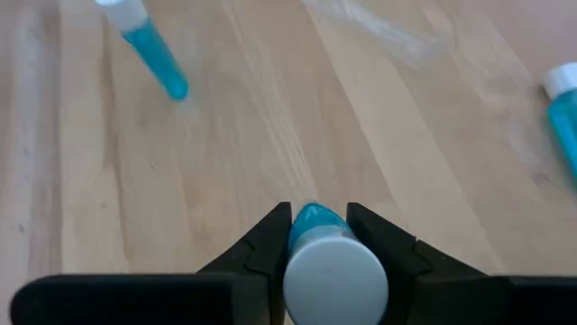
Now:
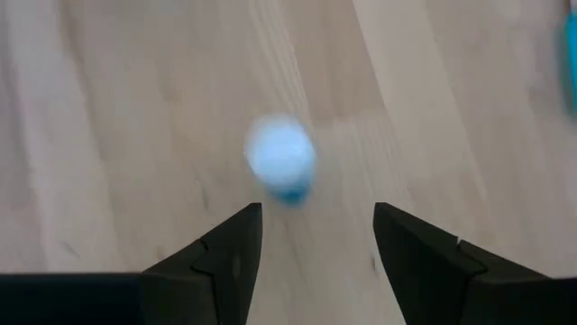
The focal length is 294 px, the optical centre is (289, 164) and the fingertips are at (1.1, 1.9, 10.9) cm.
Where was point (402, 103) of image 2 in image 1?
[405, 185]
